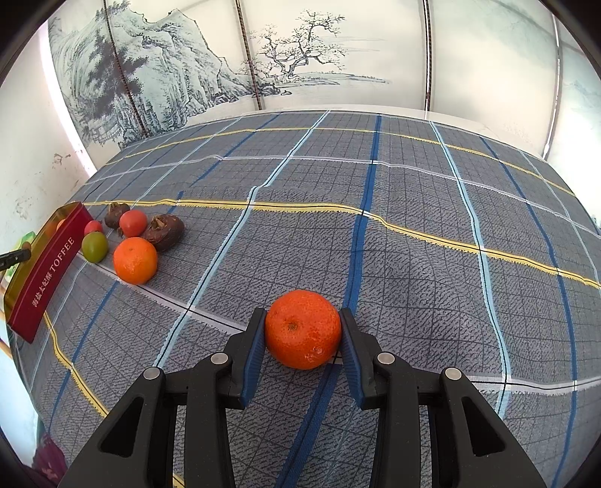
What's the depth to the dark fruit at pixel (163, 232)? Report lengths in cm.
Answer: 17.6 cm.
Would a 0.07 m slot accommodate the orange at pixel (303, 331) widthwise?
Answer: Yes.
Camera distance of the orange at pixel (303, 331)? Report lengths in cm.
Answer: 9.7 cm.
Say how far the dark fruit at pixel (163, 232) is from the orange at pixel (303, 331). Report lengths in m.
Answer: 0.153 m.
